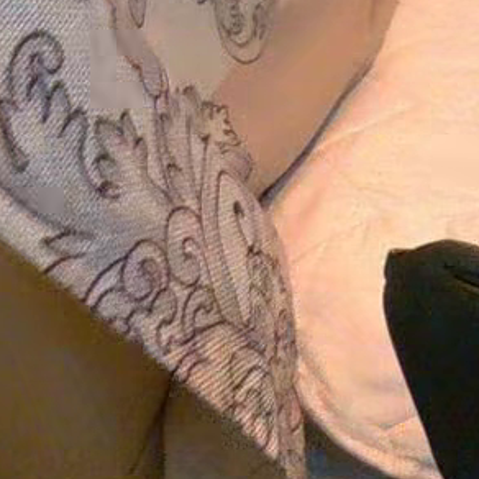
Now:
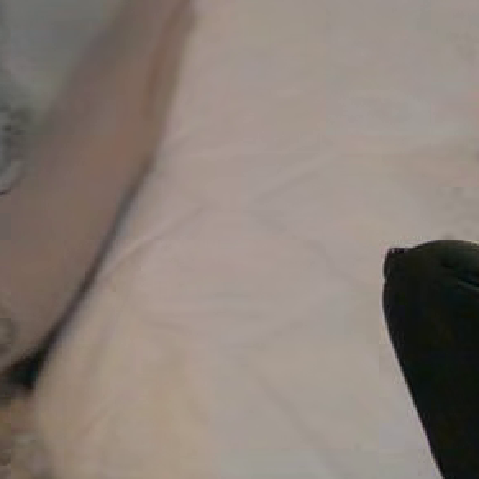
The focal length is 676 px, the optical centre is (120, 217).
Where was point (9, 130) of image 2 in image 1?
[258, 9]
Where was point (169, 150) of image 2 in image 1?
[385, 57]
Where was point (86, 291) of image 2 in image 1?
[301, 159]
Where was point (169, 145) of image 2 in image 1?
[385, 53]
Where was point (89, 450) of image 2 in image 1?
[300, 273]
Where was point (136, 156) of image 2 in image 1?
[354, 58]
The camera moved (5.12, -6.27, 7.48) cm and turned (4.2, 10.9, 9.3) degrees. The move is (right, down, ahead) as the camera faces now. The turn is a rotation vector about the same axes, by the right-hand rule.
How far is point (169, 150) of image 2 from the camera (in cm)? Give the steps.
Match in image 1: (385, 57)
Lens distortion: small
Corrected for the turn = (385, 57) rotated by (-4.2, -10.9, -9.3) degrees = (220, 87)
Parallax in y = 87 − 150 = -63 px
Pixels from centre = 87 − 217 = -130 px
Depth = (focal length × move down − pixels from centre × move ahead) / parallax = (676 × (-6.27) − (-130) × 7.48) / (-63) = (-4238.52 − (-972.4)) / (-63) = -3266.12 / (-63) = 51.8 cm
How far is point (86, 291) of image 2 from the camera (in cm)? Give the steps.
Match in image 1: (301, 159)
Lens distortion: small
Corrected for the turn = (301, 159) rotated by (-4.2, -10.9, -9.3) degrees = (161, 192)
Parallax in y = 192 − 291 = -99 px
Pixels from centre = 192 − 217 = -25 px
Depth = (focal length × move down − pixels from centre × move ahead) / parallax = (676 × (-6.27) − (-25) × 7.48) / (-99) = (-4238.52 − (-187)) / (-99) = -4051.52 / (-99) = 40.9 cm
